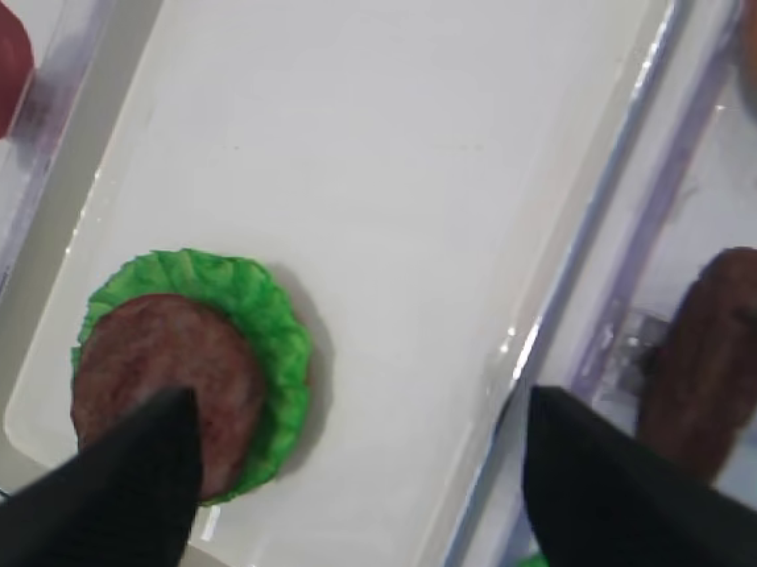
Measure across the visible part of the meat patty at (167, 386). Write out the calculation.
Real size ≈ 8.3 cm
Edges: (82, 351), (256, 424)
Apparent size = √((256 − 82)² + (424 − 351)²) = 189 px
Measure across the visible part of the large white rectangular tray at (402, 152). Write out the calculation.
Real size ≈ 23.9 cm
Edges: (99, 168), (529, 343)
Apparent size = √((529 − 99)² + (343 − 168)²) = 464 px
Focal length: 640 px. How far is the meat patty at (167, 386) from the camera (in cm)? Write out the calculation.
Distance from the camera = focal length × real size / apparent size = 640 × 8.3 / 189 = 28.1 cm
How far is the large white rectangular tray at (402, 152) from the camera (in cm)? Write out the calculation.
Distance from the camera = focal length × real size / apparent size = 640 × 23.9 / 464 = 33.0 cm
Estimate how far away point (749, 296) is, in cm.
18.6
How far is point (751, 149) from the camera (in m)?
0.27
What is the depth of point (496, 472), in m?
0.29
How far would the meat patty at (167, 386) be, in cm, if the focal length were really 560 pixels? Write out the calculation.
Distance from the camera = focal length × real size / apparent size = 560 × 8.3 / 189 = 24.6 cm
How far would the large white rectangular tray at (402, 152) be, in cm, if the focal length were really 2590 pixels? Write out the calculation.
Distance from the camera = focal length × real size / apparent size = 2590 × 23.9 / 464 = 133.4 cm
